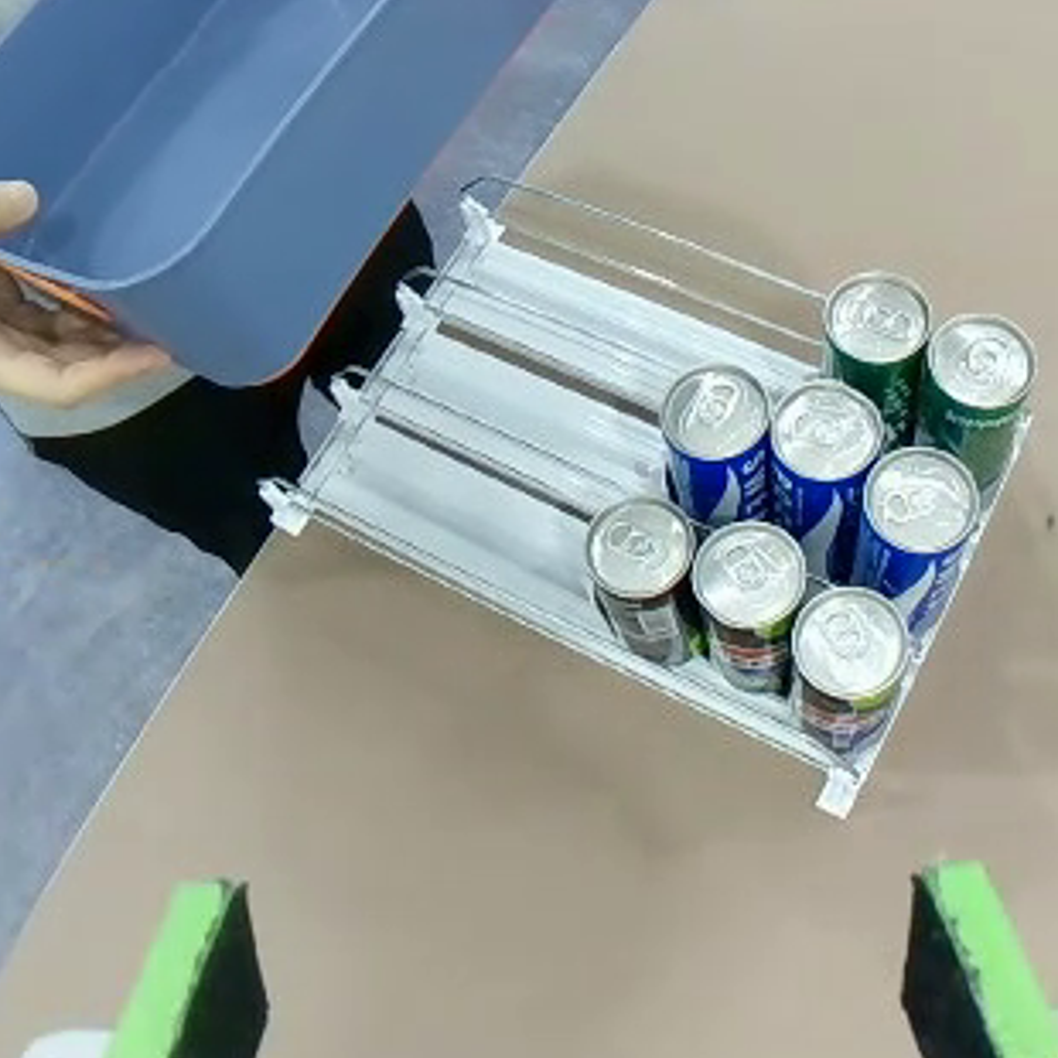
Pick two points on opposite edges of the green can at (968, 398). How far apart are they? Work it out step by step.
Physical size: about 4.9 cm
Endpoints: (924, 384), (1022, 415)
Size in the image = sqrt((1022 - 924)^2 + (415 - 384)^2) = 103 px
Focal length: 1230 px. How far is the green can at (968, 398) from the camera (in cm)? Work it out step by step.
Depth = focal length * physical size / size in the image = 1230 * 4.9 / 103 = 58.5 cm
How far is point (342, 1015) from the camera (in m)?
0.61
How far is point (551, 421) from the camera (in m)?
0.73
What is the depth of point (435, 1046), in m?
0.60
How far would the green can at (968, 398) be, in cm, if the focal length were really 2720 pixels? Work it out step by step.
Depth = focal length * physical size / size in the image = 2720 * 4.9 / 103 = 129.4 cm
